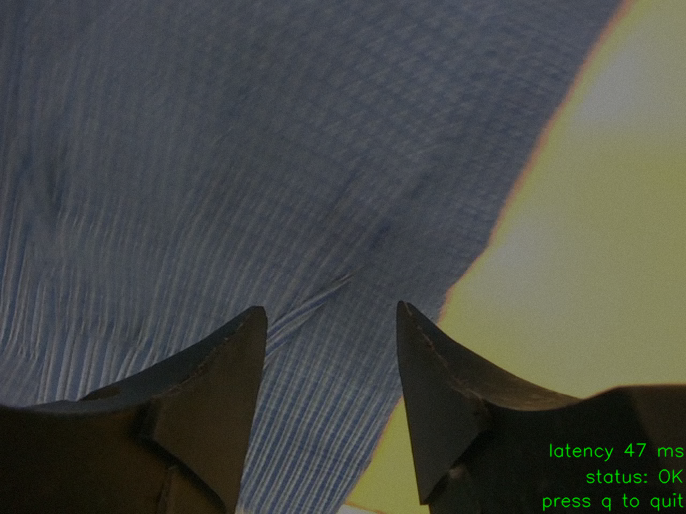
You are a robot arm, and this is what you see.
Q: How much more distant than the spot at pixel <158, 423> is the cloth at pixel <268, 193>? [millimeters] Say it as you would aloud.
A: one hundred thirty-seven millimetres
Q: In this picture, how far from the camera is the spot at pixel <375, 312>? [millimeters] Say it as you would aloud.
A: two hundred twenty-one millimetres
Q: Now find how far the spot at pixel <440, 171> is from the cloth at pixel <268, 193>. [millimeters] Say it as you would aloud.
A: seventy-nine millimetres
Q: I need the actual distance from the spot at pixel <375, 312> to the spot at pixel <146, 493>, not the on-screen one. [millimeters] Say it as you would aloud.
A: one hundred sixty-five millimetres
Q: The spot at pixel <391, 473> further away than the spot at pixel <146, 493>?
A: yes
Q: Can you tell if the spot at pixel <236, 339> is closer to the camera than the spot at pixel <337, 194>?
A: yes
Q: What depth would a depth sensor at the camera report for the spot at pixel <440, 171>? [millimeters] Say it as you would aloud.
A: one hundred eighty-eight millimetres
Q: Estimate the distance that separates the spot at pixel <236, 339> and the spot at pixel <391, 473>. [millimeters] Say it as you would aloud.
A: two hundred seven millimetres
